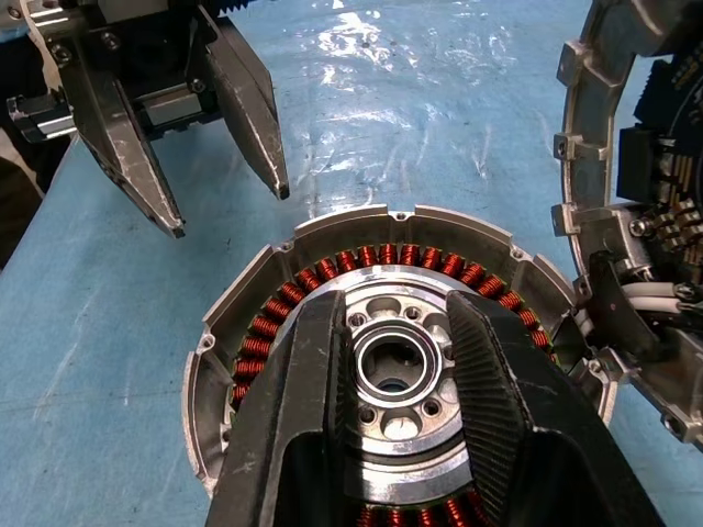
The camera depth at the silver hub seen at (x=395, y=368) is 99 millimetres.
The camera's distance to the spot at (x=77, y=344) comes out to 149 millimetres.
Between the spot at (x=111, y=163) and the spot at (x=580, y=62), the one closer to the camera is the spot at (x=580, y=62).
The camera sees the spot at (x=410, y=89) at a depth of 231 millimetres.
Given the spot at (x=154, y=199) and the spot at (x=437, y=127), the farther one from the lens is the spot at (x=437, y=127).
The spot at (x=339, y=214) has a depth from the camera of 117 millimetres.
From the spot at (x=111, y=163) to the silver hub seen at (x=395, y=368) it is 89 millimetres.
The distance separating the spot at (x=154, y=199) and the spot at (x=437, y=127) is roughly 144 millimetres.
